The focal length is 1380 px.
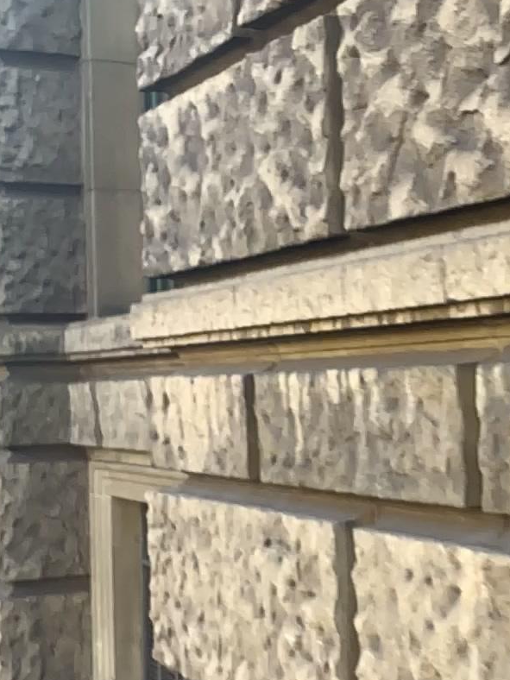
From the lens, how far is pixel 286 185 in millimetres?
2922

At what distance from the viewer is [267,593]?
3.06m

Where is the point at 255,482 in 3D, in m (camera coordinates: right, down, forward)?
(0.00, 0.33, 3.15)

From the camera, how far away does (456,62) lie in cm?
233

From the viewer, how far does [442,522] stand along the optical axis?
2425 mm

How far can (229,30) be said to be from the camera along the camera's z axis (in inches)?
127

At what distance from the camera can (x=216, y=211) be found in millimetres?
3289

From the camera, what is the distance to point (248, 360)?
3.15 metres

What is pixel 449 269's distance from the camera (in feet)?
7.65

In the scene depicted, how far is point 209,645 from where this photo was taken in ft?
11.2
